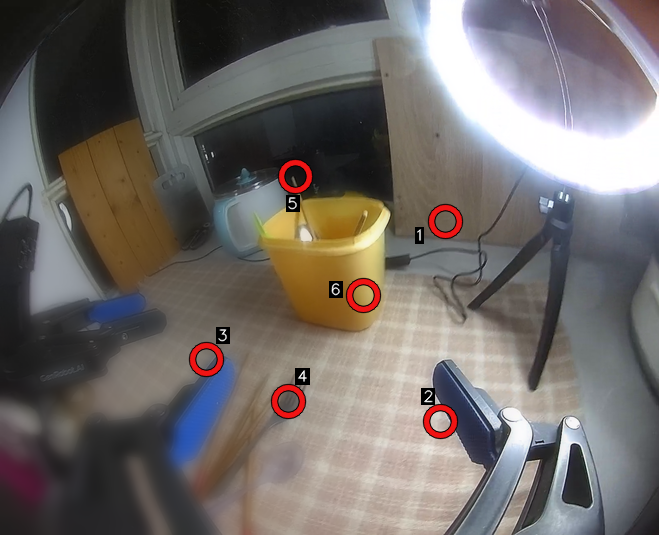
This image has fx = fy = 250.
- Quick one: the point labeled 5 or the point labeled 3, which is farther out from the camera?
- The point labeled 5
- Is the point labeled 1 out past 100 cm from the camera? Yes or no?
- No
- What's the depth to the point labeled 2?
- 21.3 cm
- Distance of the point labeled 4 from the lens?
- 26.1 cm
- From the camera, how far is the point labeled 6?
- 28.7 cm
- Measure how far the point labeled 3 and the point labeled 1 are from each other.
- 48.1 cm
